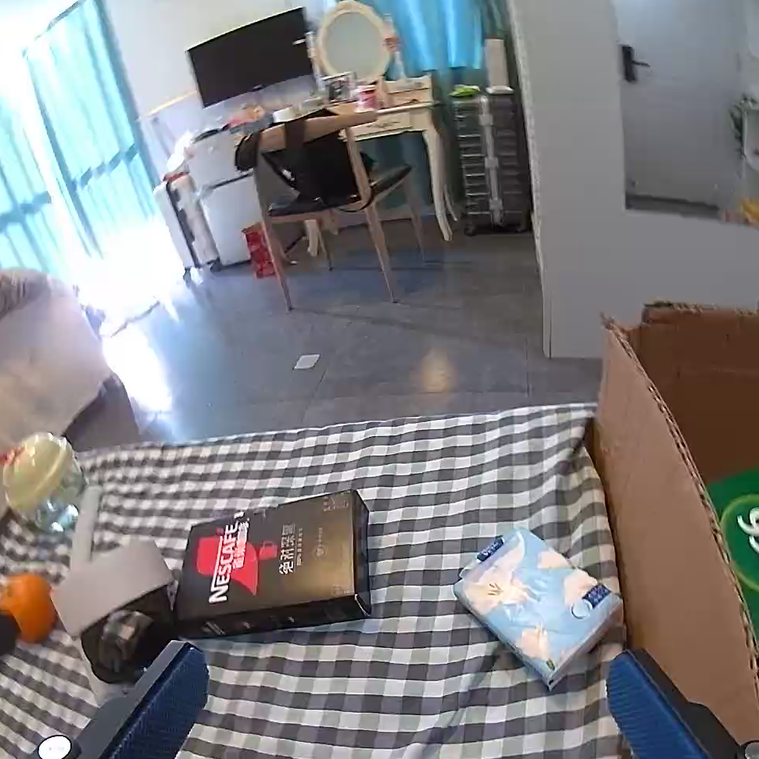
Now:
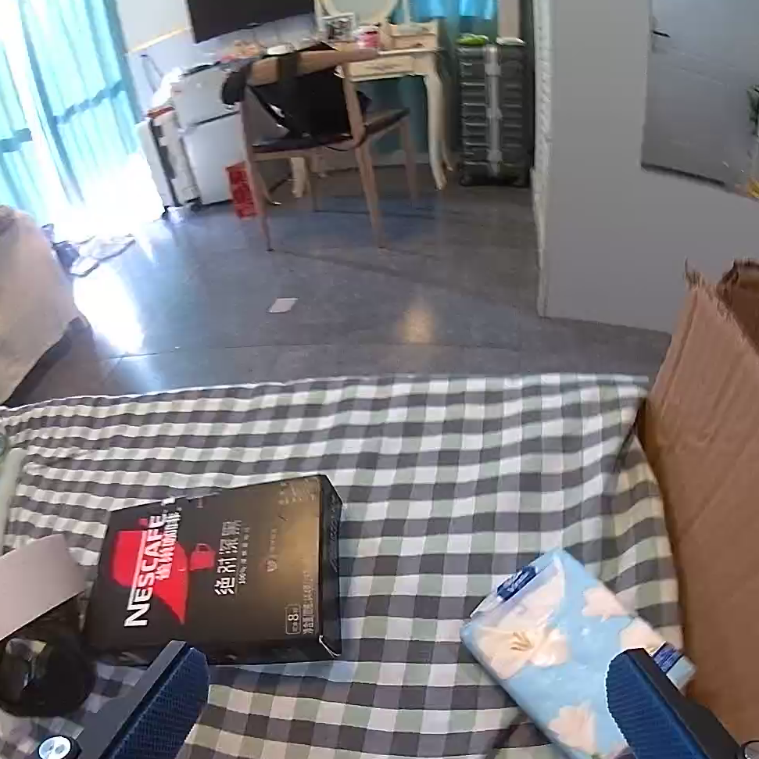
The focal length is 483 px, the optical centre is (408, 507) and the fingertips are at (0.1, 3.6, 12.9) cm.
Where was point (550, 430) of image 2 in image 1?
[519, 448]
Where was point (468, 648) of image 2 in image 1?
[460, 600]
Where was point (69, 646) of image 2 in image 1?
[163, 619]
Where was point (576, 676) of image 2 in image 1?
[533, 609]
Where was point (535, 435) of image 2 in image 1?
[508, 453]
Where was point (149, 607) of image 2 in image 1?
[228, 588]
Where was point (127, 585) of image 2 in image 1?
[209, 574]
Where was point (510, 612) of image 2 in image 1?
[487, 570]
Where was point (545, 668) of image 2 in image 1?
[512, 605]
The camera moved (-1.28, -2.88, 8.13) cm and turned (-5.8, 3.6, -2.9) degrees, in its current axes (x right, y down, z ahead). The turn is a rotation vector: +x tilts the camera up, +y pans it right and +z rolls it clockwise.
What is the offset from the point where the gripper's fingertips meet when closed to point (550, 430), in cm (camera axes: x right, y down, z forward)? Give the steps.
Same point in image 1: (519, 448)
Lens distortion: small
Without the rotation = (519, 448) rotated by (5.8, -3.6, 2.9) degrees = (493, 404)
Disparity in x = 493 - 550 = -57 px
Pixels from centre = 493 - 408 = 85 px
Depth = (focal length * move right - pixels from centre * move ahead) / disparity = (483 * (-1.28) - 85 * 8.13) / (-57) = (-618.24 - 691.05) / (-57) = -1309.29 / (-57) = 23.0 cm
Right of the camera ≈ 7.0 cm
Down from the camera ≈ -3.8 cm
From the fingertips = (right, down, depth) - fingertips = (7.0, -3.8, 23.0) - (0.1, 3.6, 12.9) = (6.9, -7.4, 10.1) cm
Between the fingers? no
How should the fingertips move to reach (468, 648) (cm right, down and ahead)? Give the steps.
Same point in image 1: (460, 600)
Lens distortion: small
Without the rotation = (460, 600) rotated by (5.8, -3.6, 2.9) degrees = (425, 551)
Disparity in y = 551 - 648 = -97 px
Pixels from centre = 551 - 507 = 44 px
Depth = (focal length * move down - pixels from centre * move ahead) / disparity = (483 * (-2.88) - 44 * 8.13) / (-97) = (-1391.04 - 357.72) / (-97) = -1748.76 / (-97) = 18.0 cm
Right of the camera ≈ 2.3 cm
Down from the camera ≈ 5.4 cm
From the fingertips = (right, down, depth) - fingertips = (2.3, 5.4, 18.0) - (0.1, 3.6, 12.9) = (2.2, 1.8, 5.1) cm
Between the fingers? no
